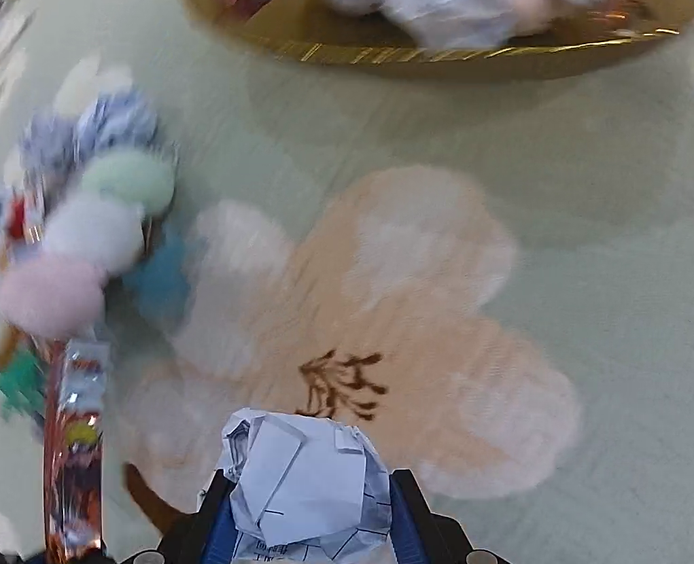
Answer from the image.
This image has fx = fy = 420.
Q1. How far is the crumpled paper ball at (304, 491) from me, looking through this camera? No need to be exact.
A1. 4 in

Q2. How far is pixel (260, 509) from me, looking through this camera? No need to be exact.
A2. 4 in

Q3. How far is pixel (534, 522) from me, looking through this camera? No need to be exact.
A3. 5 in

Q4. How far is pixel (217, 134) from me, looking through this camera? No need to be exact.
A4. 9 in

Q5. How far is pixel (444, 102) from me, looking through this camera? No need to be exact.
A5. 7 in

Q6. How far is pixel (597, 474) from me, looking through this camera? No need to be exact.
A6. 5 in

